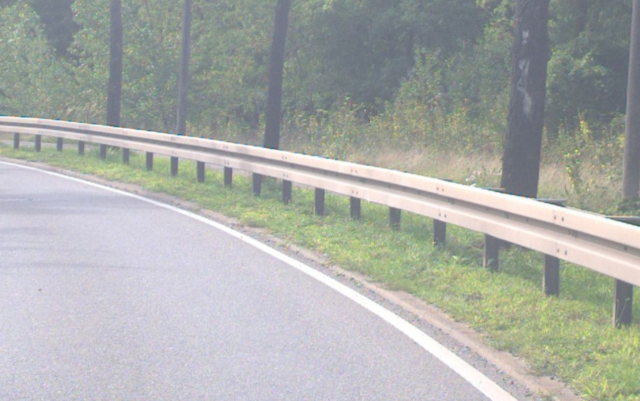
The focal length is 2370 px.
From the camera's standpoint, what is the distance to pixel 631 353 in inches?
501

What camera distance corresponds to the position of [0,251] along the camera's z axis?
2273cm

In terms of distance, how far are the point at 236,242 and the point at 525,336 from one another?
993 centimetres

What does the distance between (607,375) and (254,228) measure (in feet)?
45.0

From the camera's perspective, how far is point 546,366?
1243 cm

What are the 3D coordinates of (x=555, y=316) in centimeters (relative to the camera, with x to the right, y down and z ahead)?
(147, 71, 1477)

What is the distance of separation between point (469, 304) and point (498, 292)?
73cm

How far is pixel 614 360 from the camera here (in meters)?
12.5

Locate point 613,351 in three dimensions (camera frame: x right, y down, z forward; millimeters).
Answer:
(1586, 809, 12865)

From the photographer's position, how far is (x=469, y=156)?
4095 cm

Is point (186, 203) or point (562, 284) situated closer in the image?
point (562, 284)

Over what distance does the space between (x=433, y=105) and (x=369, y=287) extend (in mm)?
35908

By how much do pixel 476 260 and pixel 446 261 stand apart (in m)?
0.95

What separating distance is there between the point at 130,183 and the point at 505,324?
2184cm

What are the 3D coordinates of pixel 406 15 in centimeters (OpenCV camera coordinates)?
(222, -470, 6065)

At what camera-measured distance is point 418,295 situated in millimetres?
16973

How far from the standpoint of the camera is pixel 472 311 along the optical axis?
15.3 metres

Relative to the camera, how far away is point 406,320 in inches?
623

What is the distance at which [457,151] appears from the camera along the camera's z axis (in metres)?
41.0
